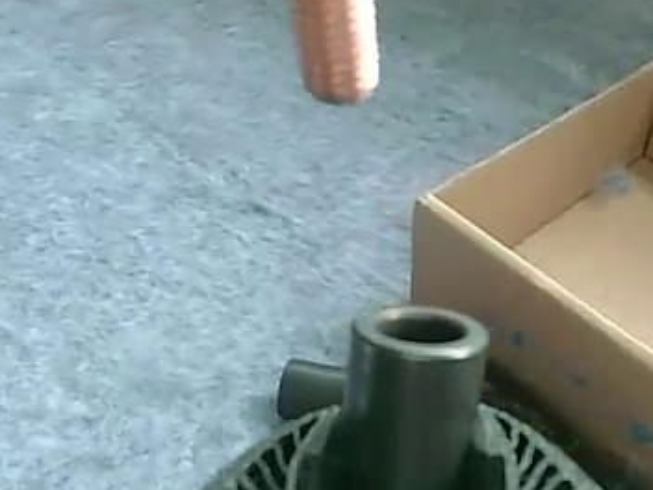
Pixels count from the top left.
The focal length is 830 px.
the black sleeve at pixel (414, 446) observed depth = 11.0 cm
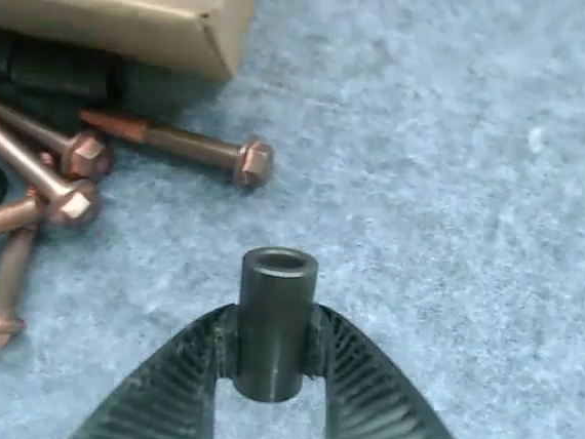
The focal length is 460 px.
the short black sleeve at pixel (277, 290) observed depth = 10.8 cm
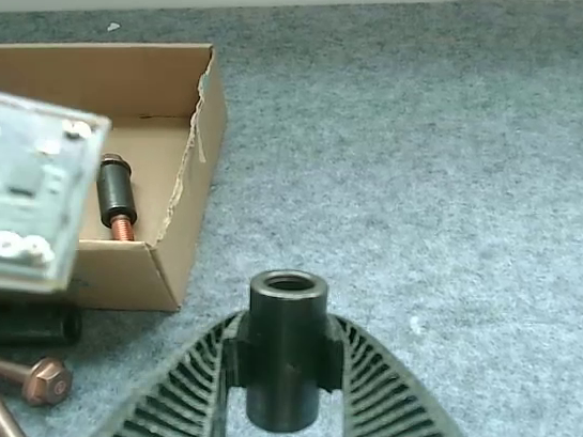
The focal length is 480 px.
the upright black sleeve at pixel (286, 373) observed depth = 10.7 cm
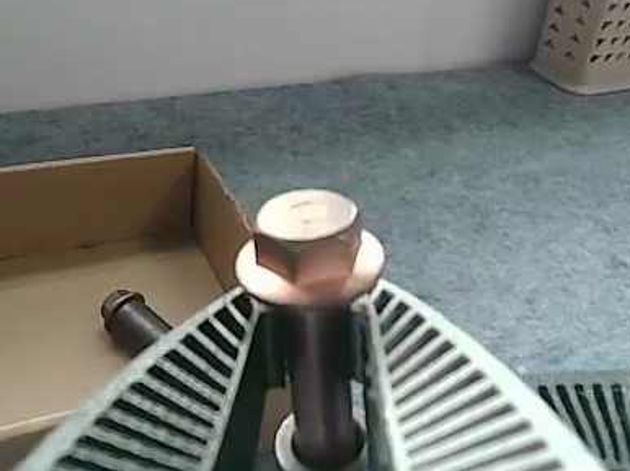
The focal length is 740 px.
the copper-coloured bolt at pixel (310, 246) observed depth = 11.0 cm
